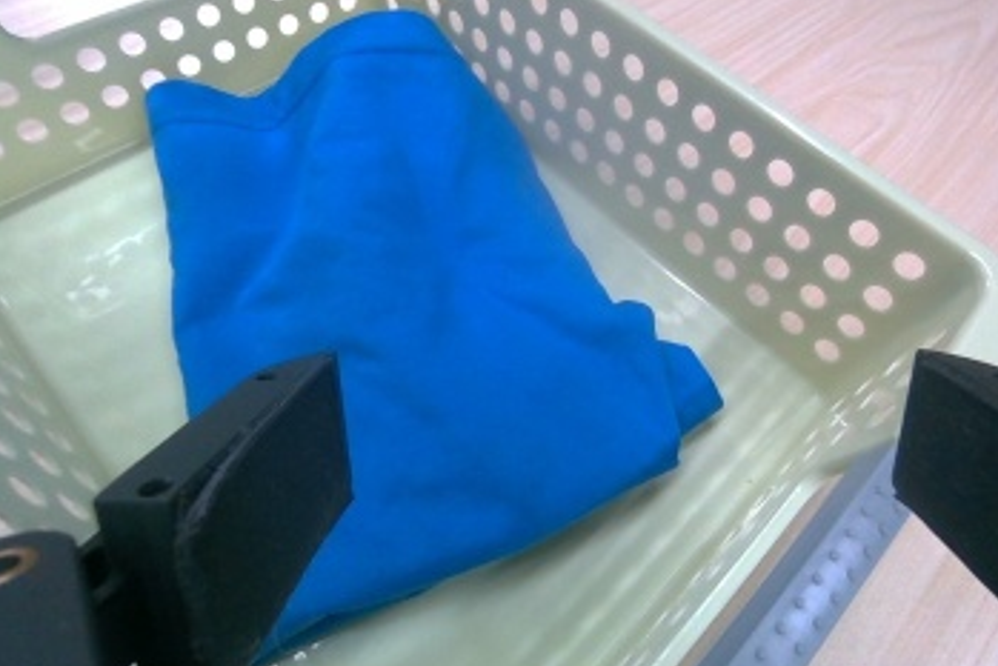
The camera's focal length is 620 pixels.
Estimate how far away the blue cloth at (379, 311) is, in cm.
20.9
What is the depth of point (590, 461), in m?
0.18
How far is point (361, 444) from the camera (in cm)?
18.0
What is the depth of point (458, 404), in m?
0.18
